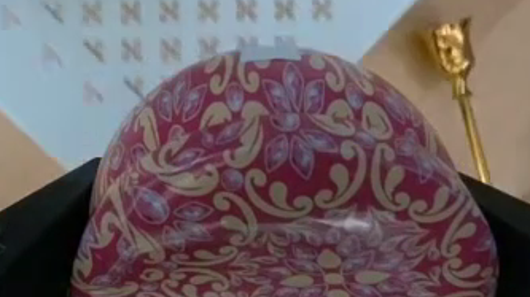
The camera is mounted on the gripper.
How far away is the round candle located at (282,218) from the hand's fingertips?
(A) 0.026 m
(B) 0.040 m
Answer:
B
